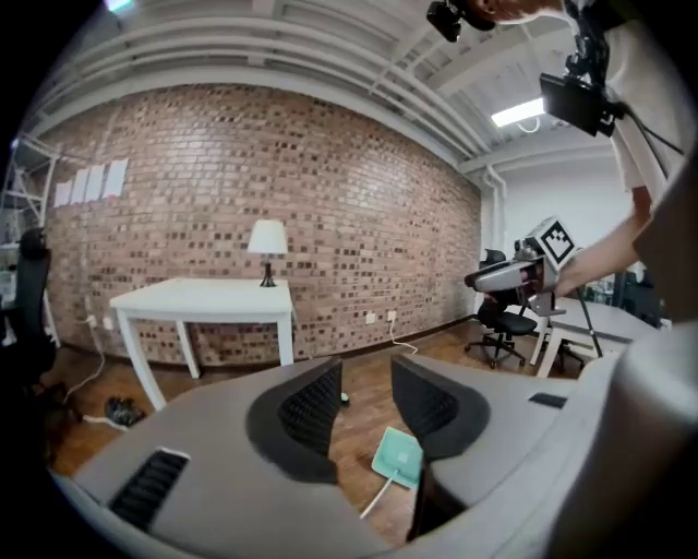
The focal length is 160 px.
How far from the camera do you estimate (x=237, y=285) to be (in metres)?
0.792

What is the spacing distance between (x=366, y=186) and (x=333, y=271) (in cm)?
76.9

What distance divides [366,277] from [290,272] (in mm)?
627

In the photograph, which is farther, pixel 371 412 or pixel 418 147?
pixel 418 147

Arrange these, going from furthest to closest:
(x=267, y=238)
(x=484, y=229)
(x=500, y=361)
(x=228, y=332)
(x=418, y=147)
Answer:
(x=484, y=229), (x=418, y=147), (x=500, y=361), (x=228, y=332), (x=267, y=238)

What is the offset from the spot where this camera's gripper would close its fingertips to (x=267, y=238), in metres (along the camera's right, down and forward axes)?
(-0.445, -0.252, 0.639)

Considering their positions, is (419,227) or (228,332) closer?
(228,332)

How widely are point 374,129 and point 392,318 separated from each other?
1.833 m

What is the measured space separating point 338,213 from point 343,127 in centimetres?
77.9

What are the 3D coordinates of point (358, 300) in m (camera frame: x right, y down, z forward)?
(0.023, 0.192, 1.393)

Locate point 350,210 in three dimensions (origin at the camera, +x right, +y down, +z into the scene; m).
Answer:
(-0.039, -0.540, 1.243)

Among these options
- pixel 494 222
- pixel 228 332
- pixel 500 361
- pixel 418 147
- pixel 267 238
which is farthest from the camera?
pixel 494 222

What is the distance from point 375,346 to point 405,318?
0.430 meters

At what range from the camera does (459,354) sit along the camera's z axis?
1.473 m

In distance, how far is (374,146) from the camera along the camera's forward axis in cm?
124.2

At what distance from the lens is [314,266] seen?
1187mm

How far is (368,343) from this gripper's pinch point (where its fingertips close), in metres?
1.517

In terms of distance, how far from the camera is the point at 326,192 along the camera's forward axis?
3.727 feet

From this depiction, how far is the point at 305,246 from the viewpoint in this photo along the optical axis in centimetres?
113.5

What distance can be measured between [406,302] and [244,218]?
1578 millimetres

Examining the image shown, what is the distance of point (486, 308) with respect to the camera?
1.372m

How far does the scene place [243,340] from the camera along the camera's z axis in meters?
1.022

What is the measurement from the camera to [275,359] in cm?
114.5

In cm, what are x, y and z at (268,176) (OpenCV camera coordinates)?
(-58.8, -69.2, 93.4)

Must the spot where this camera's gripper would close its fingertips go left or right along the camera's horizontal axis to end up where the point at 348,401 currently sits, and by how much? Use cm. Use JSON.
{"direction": "left", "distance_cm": 5.4}

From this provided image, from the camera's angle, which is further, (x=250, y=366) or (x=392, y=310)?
(x=392, y=310)

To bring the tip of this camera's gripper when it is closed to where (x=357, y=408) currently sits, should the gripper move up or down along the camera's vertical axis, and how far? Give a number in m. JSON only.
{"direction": "down", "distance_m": 0.769}
